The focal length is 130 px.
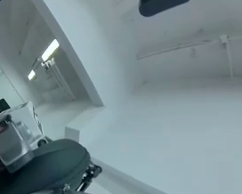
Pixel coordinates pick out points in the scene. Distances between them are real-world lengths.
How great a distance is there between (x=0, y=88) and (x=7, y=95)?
1.569 ft

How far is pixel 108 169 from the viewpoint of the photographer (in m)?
1.114

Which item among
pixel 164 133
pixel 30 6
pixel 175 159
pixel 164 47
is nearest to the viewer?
pixel 175 159

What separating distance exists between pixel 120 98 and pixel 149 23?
1266 mm

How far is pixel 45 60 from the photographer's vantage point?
3.594 meters

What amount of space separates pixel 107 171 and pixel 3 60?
606.7 cm

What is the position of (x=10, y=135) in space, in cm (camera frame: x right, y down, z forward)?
(-10.6, 3.6, 9.6)

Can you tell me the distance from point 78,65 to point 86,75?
0.186 metres

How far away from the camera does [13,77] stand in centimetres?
456.7

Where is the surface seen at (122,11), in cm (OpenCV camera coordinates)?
(11.1, -145.1, 225.4)

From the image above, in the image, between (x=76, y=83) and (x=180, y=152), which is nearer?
(x=180, y=152)

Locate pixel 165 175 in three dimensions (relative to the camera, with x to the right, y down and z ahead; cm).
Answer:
(32.5, 49.5, 84.2)

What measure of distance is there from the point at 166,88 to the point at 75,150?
2.074 m

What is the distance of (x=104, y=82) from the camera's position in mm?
1939

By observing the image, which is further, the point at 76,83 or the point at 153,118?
the point at 76,83

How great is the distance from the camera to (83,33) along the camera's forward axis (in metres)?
1.809

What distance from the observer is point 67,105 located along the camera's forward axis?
3599mm

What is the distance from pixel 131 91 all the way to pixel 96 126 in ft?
3.177

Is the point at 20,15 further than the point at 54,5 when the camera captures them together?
Yes

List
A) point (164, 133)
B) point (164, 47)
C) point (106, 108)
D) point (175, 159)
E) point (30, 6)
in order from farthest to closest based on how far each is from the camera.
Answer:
point (30, 6) → point (164, 47) → point (106, 108) → point (164, 133) → point (175, 159)

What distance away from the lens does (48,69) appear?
387.1cm

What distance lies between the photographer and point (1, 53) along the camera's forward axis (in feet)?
13.369

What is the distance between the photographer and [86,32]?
73.08 inches
